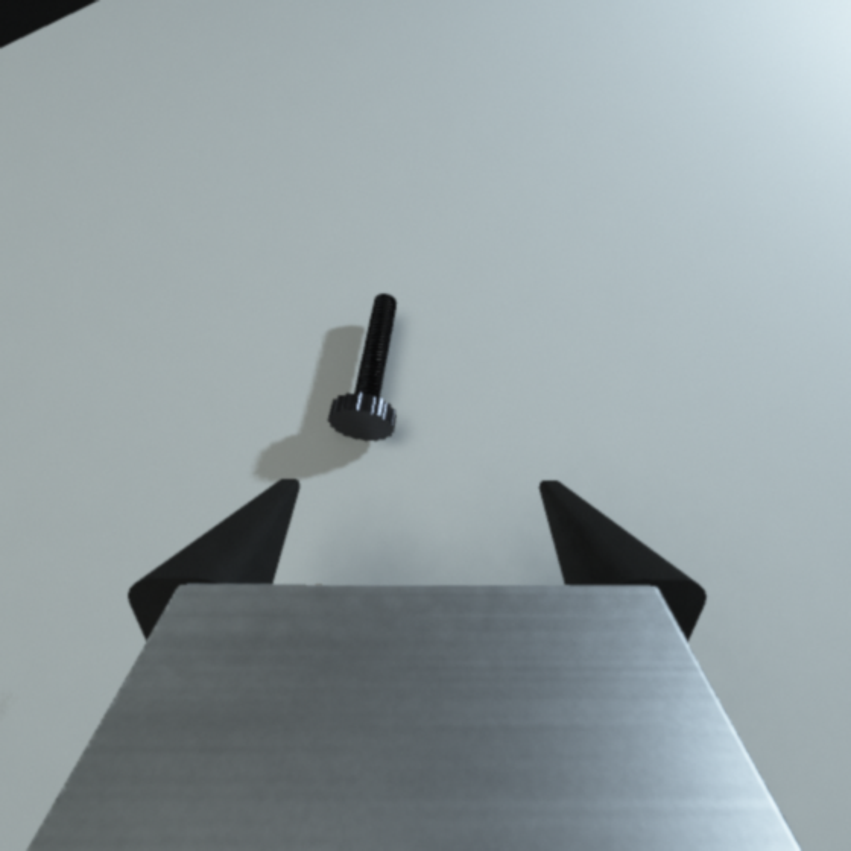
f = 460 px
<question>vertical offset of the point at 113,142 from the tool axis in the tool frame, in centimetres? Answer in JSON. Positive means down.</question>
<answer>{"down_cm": -9.1}</answer>
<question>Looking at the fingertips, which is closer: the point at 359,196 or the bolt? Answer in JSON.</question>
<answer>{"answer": "bolt"}</answer>
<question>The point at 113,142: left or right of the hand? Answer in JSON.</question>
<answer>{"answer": "left"}</answer>
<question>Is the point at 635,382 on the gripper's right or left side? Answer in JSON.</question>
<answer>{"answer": "right"}</answer>
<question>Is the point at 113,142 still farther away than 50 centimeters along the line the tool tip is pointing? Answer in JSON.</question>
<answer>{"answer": false}</answer>
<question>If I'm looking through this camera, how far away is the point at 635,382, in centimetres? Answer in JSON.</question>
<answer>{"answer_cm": 25.8}</answer>
